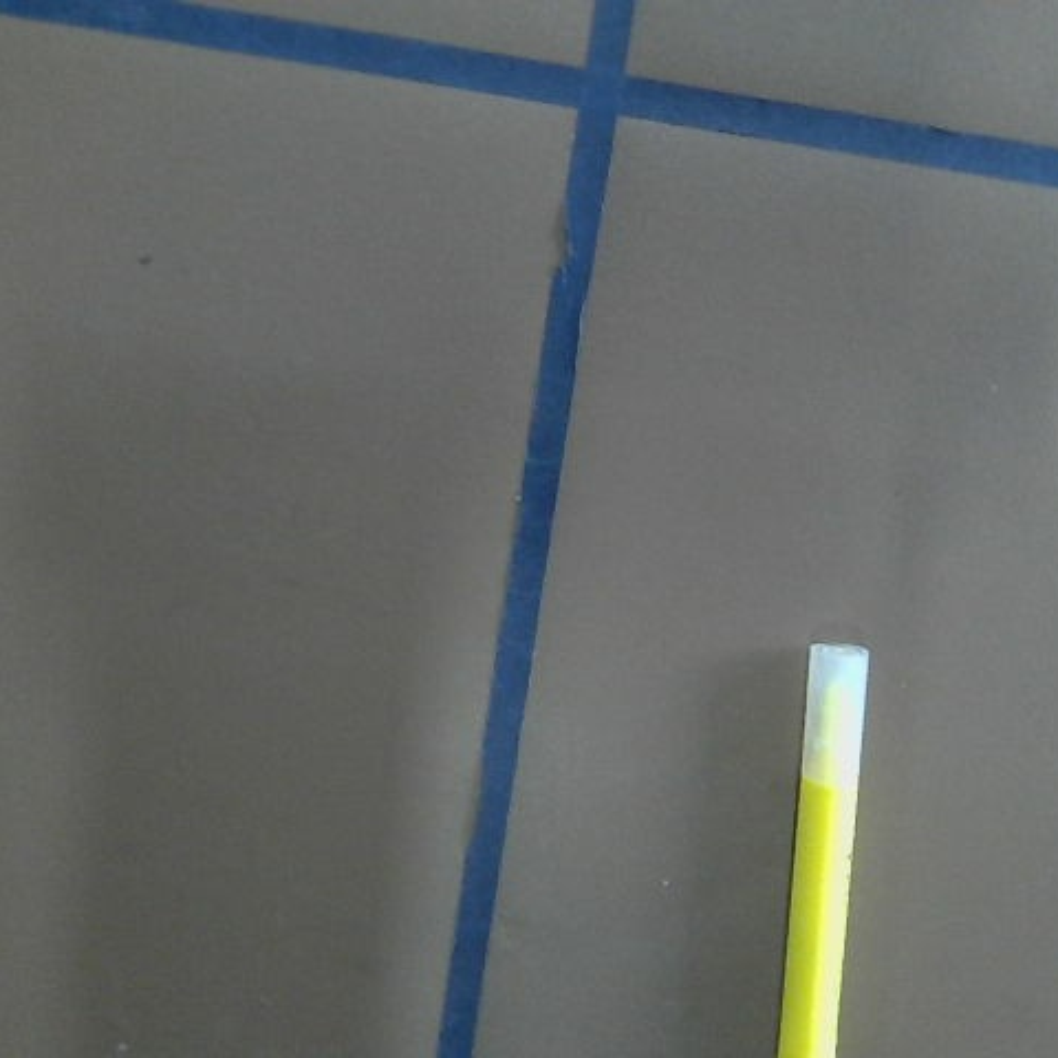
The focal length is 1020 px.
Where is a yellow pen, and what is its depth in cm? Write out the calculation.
Pixel: (838, 666)
Opposite edges: (794, 849), (851, 853)
Size in the image = √((851 − 794)² + (853 − 849)²) = 57 px
Real size ≈ 1.5 cm
Depth = focal length × real size ÷ size in the image = 1020 × 1.5 ÷ 57 = 26.8 cm
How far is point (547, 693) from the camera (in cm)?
28.0
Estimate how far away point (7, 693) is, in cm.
27.6
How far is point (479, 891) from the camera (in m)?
0.29
